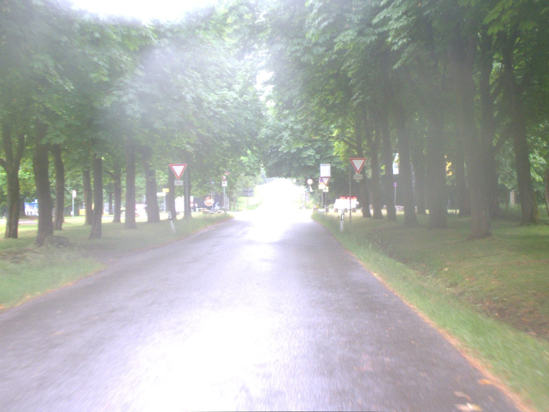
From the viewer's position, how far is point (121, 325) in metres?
13.5

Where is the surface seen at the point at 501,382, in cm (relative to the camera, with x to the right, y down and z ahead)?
(184, 143, 954)

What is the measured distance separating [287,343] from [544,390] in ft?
12.0

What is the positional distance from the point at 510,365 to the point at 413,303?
6210 mm

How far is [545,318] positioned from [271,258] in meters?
10.4

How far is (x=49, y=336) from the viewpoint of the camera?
513 inches

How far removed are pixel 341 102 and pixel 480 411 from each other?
1957 inches

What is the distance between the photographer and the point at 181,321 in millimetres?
13901

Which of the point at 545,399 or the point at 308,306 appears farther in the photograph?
the point at 308,306

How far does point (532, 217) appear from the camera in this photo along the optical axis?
49.3 m

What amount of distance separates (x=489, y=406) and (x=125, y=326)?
5926 mm

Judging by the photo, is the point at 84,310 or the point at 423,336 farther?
the point at 84,310

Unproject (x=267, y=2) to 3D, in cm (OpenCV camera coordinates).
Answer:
(-20, -584, 3404)

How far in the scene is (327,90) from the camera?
48.3 m

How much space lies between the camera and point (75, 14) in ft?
89.9

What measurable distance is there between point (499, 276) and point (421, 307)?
9.05 meters

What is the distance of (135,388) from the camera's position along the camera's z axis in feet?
30.0

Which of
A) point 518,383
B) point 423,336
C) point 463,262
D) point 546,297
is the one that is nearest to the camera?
point 518,383

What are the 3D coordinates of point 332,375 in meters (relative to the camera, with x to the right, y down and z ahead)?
(0.47, 1.38, 9.65)

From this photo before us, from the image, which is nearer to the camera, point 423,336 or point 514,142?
point 423,336

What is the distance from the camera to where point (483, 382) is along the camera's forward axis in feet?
31.3

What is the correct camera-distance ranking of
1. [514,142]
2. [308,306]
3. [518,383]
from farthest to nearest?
[514,142] → [308,306] → [518,383]

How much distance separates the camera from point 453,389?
9199 mm
